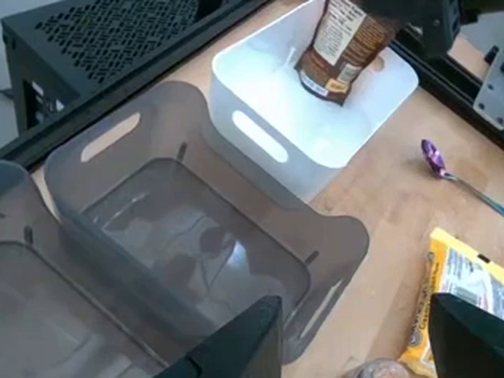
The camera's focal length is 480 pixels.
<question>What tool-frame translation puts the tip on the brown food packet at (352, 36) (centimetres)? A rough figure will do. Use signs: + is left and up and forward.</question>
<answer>-3, +7, +41</answer>
